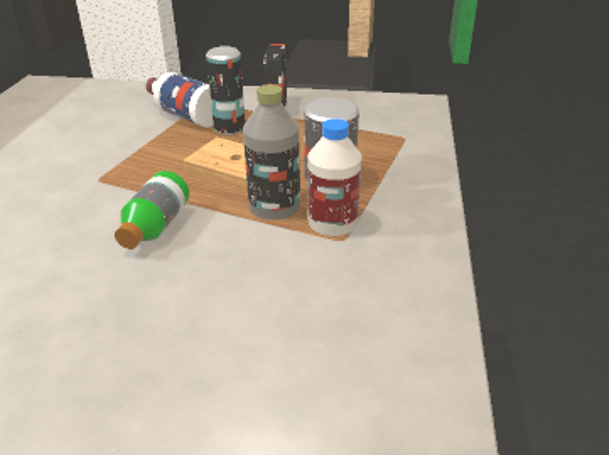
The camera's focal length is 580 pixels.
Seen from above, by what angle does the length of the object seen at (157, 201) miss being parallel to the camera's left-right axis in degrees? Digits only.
74
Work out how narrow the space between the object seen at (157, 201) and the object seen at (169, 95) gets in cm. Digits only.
21
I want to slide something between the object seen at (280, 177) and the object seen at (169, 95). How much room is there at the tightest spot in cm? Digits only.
22
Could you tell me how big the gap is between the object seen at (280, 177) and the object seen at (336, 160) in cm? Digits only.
2
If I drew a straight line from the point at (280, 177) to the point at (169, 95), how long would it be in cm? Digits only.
35
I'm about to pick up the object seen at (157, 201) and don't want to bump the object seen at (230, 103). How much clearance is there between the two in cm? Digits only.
21
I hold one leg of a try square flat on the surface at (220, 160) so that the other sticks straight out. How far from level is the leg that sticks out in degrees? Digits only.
88
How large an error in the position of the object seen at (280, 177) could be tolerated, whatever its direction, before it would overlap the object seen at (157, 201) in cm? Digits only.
8
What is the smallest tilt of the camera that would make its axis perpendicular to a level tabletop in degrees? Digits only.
54
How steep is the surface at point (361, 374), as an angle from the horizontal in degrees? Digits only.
0
